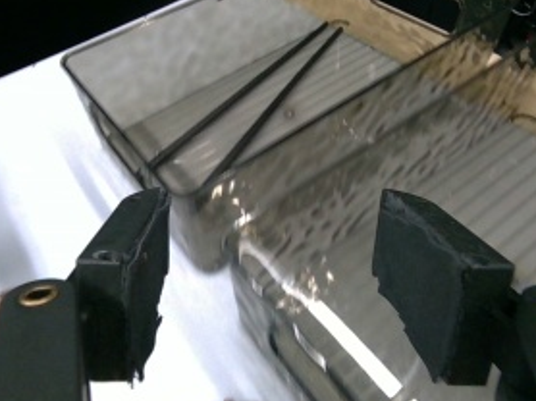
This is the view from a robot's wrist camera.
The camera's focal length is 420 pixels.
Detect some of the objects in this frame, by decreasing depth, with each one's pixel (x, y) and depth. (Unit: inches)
black chopstick: [274, 105], 12.9 in
black chopstick: [174, 147], 12.4 in

